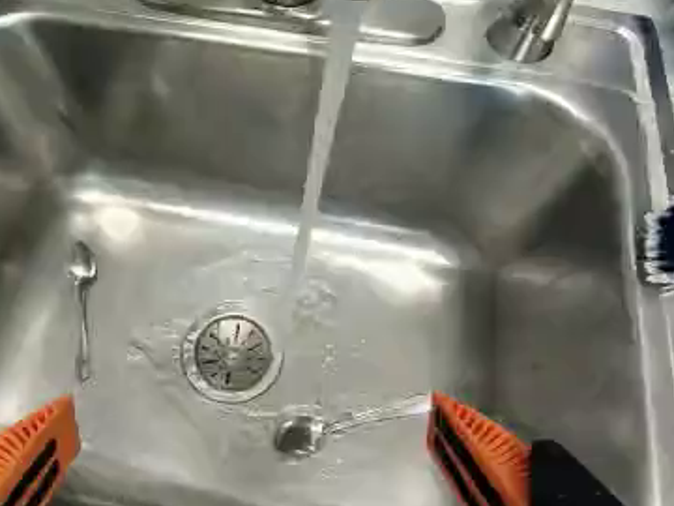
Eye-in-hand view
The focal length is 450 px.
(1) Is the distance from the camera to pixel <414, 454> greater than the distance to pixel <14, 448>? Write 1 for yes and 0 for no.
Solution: 1
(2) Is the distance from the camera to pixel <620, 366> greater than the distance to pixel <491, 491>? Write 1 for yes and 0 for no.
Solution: 1
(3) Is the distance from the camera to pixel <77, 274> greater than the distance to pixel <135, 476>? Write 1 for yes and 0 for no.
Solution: 1
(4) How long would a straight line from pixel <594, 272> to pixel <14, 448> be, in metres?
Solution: 0.380
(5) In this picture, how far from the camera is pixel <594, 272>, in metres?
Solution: 0.368
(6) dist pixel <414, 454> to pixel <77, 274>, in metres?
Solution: 0.416
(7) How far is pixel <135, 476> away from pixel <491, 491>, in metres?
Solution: 0.397
